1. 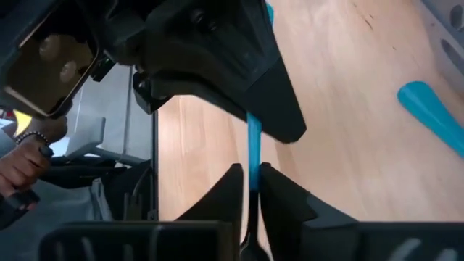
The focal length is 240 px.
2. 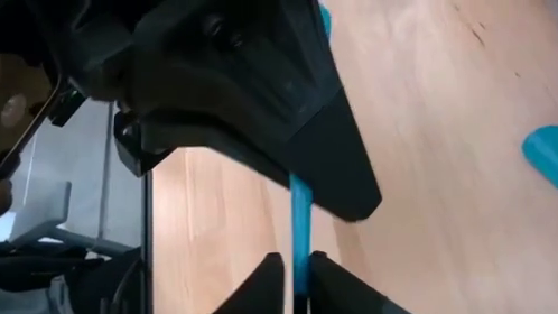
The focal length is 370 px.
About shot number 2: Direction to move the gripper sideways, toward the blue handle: right.
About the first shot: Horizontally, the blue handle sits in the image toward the right.
